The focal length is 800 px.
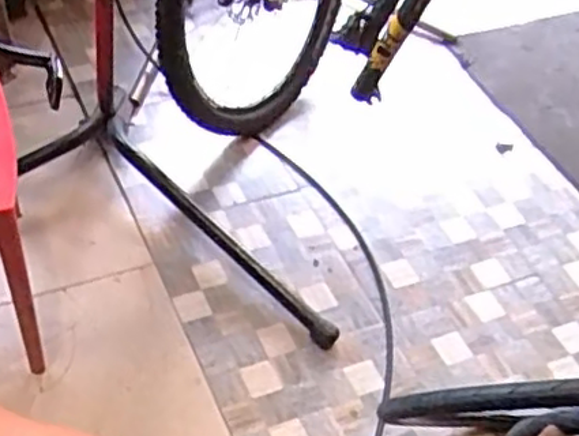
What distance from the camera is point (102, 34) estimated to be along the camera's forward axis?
1.64m

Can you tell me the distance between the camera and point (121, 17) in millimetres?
2099

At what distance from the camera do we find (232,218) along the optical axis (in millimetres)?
1829

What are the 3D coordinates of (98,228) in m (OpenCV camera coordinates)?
(-0.426, 0.023, 1.754)

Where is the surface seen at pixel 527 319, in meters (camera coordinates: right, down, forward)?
(0.498, 0.215, 1.759)

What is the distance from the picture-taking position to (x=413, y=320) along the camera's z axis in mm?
1704

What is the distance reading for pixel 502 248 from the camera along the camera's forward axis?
1.87 meters

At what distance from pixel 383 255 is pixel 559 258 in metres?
0.39

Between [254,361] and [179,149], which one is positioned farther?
[179,149]

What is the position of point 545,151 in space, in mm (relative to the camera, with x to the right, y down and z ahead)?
(636, -166, 2099)

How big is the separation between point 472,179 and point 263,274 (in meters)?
0.66

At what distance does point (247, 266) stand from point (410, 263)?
0.36 meters

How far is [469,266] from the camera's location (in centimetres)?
182.0

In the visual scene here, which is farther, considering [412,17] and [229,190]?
[229,190]

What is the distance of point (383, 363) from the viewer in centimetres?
162.8

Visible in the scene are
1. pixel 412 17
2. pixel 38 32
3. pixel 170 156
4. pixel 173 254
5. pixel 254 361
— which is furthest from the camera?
pixel 38 32

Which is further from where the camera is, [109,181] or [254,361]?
[109,181]

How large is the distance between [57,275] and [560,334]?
3.469 feet

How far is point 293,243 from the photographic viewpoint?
5.886 ft

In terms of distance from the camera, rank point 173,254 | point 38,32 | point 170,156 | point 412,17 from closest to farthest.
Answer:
point 412,17, point 173,254, point 170,156, point 38,32

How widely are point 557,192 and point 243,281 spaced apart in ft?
2.70

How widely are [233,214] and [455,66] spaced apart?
0.80 metres

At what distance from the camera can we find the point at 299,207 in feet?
6.14
